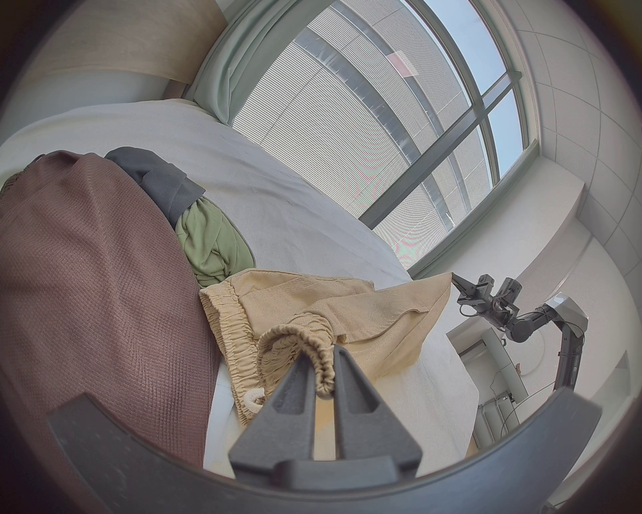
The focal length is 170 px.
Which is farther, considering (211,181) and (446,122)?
(446,122)

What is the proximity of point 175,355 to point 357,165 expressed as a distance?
4.571 feet

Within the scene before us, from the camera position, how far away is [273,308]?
0.595 feet

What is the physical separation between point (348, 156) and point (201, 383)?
1350 mm

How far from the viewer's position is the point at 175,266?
131 mm

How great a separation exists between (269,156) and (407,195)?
113.2 centimetres

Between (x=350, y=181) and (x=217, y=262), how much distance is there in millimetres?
1297

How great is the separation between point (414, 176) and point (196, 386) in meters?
1.64

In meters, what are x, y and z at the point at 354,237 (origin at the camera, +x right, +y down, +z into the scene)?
(0.164, -0.101, 0.826)

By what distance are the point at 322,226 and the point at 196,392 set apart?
551 mm

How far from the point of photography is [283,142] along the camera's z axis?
0.95 meters

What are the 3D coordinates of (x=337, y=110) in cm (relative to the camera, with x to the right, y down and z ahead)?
(10.6, -93.0, 88.9)

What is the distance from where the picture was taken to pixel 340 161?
3.750ft

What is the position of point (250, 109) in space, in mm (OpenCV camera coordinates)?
(-400, -850, 759)

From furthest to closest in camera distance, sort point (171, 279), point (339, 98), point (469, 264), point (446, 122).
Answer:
point (469, 264), point (446, 122), point (339, 98), point (171, 279)

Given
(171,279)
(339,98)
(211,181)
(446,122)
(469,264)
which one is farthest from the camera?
(469,264)

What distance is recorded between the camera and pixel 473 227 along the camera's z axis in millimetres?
1611

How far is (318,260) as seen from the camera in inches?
15.80

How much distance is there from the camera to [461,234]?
1.67 meters

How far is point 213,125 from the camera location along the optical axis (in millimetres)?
552

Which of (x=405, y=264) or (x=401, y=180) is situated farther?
(x=405, y=264)

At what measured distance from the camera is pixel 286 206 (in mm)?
482

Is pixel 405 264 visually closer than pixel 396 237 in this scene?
No
